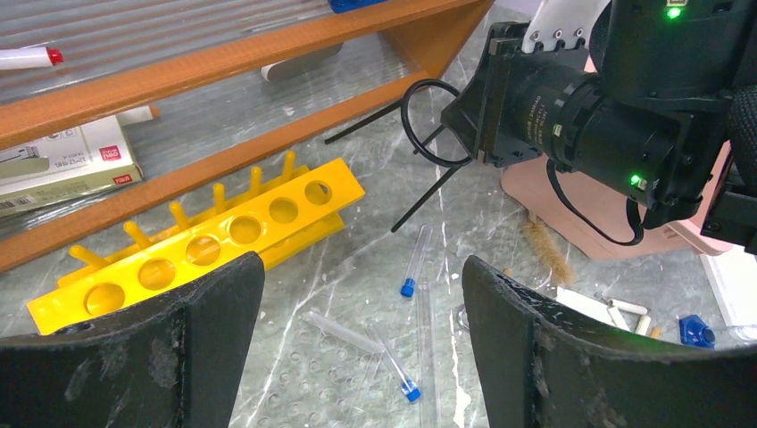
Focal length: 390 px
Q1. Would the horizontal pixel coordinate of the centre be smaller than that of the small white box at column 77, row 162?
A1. no

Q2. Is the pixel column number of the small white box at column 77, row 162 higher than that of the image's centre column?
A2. no

